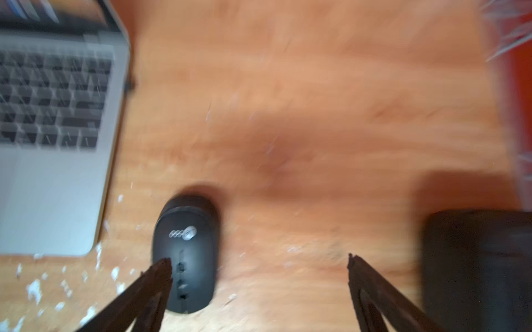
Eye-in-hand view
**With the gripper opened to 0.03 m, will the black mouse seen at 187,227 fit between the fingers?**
No.

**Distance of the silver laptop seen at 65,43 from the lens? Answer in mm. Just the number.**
220

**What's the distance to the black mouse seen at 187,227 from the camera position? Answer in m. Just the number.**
0.162

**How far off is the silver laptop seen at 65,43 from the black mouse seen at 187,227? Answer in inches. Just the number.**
10.1

